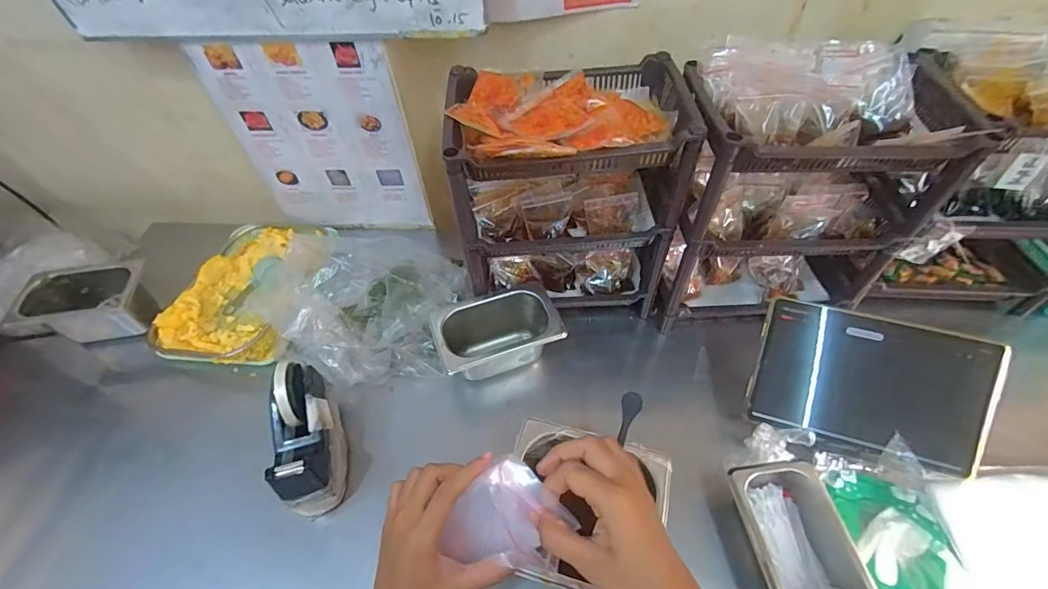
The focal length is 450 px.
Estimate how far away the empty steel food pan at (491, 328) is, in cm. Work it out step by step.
Endpoints: (437, 353), (558, 312)
Real size: about 19.3 cm
Apparent size = sqrt((558 - 437)^2 + (353 - 312)^2) = 128 px
Distance = focal length * real size / apparent size = 450 * 19.3 / 128 = 67.9 cm
